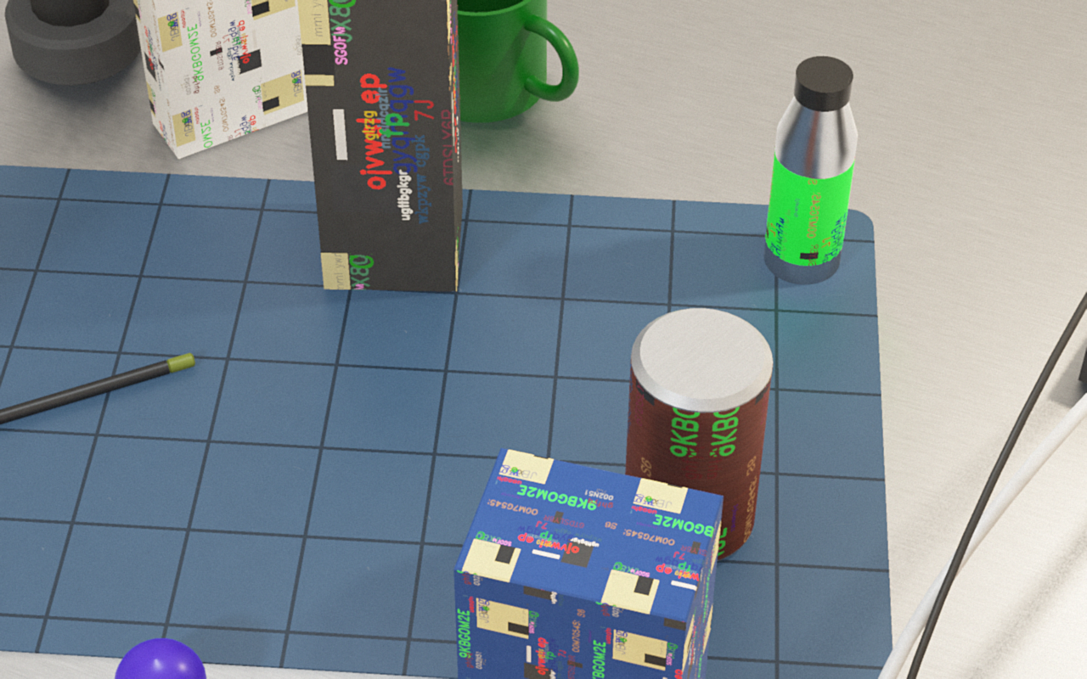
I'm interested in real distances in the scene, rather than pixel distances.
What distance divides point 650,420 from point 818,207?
218mm

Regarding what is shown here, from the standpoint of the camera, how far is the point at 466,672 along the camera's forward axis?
941 millimetres

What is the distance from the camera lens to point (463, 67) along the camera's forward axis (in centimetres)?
131.3

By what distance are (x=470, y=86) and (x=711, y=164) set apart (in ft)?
0.49

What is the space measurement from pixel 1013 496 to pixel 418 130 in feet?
1.28

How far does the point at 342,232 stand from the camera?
1.21m

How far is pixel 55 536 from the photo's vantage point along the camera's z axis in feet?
3.68

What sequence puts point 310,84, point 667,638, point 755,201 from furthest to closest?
point 755,201
point 310,84
point 667,638

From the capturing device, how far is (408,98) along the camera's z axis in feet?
3.74

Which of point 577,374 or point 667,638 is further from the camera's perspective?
point 577,374

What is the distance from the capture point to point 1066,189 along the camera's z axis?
1.30 meters

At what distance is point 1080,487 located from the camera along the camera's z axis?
45.22 inches

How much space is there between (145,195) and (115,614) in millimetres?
300

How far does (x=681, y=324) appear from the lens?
105.6cm

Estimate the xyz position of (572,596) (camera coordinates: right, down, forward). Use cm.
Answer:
(1.2, 10.1, 88.2)

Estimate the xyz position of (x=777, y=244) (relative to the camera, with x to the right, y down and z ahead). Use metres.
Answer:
(0.129, -0.052, 1.236)

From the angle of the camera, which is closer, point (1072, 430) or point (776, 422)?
point (1072, 430)
